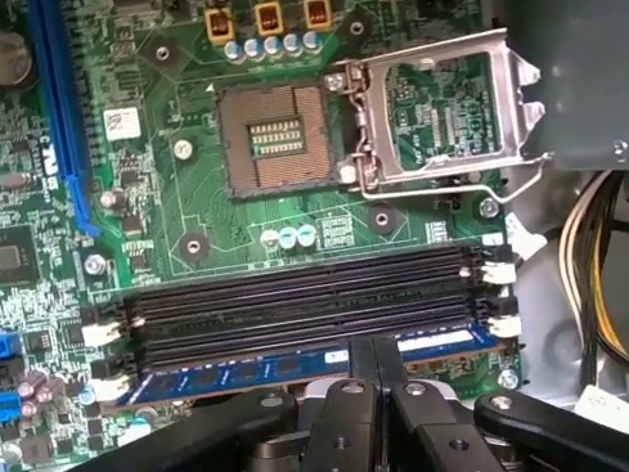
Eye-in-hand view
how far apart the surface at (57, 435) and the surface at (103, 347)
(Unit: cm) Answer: 5.0 cm.
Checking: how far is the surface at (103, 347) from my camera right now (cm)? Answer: 19.3 cm.
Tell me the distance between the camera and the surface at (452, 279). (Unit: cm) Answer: 19.9 cm.
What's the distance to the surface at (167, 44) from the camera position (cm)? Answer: 19.1 cm.
